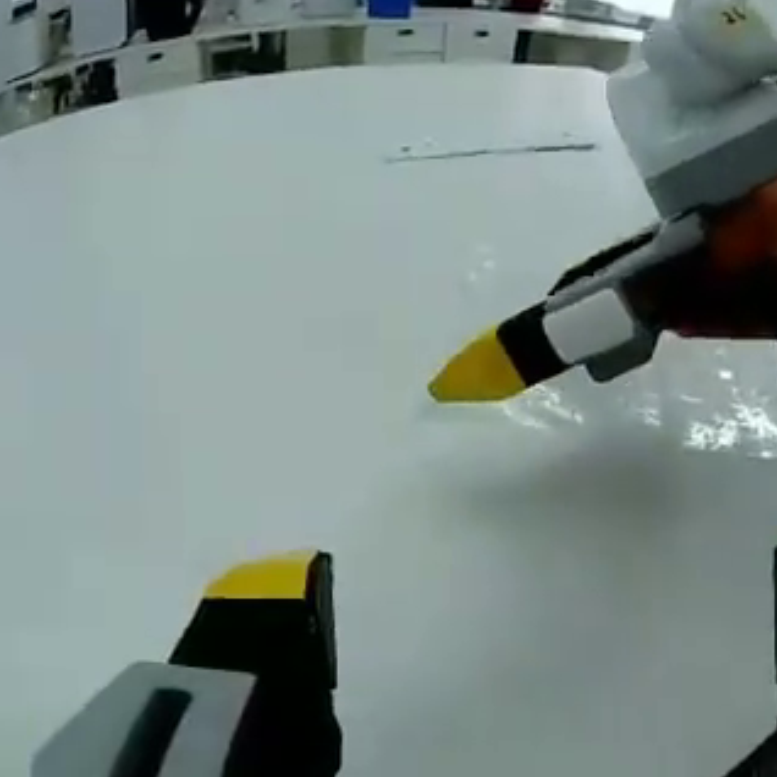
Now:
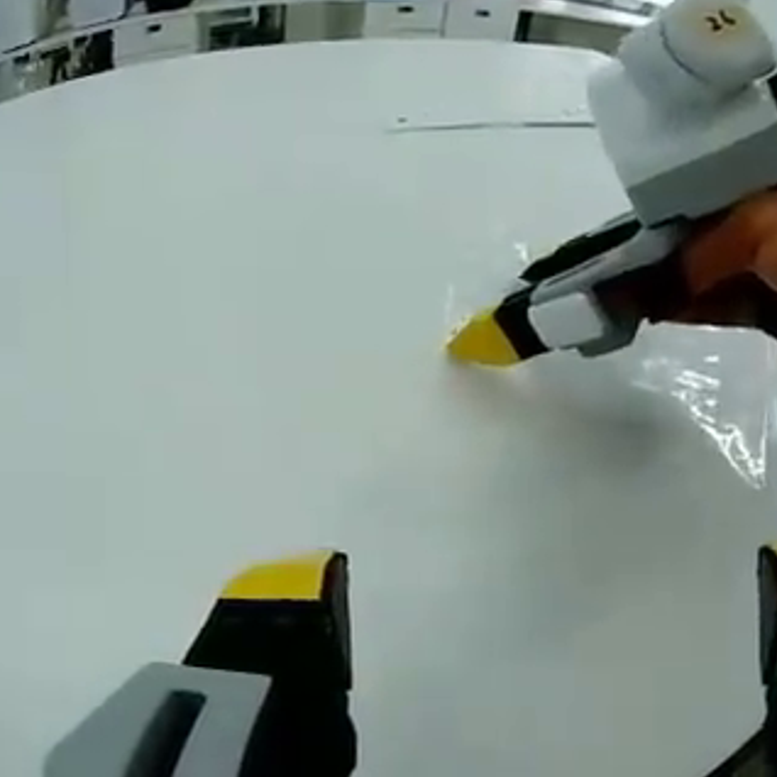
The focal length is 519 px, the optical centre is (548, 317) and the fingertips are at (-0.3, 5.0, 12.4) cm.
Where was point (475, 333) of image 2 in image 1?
[474, 355]
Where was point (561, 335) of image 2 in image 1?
[580, 343]
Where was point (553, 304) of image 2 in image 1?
[574, 307]
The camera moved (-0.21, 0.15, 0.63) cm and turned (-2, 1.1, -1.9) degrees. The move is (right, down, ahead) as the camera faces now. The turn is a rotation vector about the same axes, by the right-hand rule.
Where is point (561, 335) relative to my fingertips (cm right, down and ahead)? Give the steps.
Same point in image 1: (580, 343)
Lens distortion: small
Without the rotation = (580, 343) rotated by (2, -1.1, 1.9) degrees = (569, 326)
Shift in y = 326 - 335 = -9 px, too small to triangulate
Depth ≈ 20.6 cm
Right of the camera = (x - centre x) * depth / focal length = (561 - 548) * 20.6 / 519 = 0.5 cm
Down from the camera = (y - centre y) * depth / focal length = (335 - 317) * 20.6 / 519 = 0.7 cm
From the fingertips = (right, down, depth) - fingertips = (0.5, 0.7, 20.6) - (-0.3, 5.0, 12.4) = (0.8, -4.3, 8.2) cm
Between the fingers? no
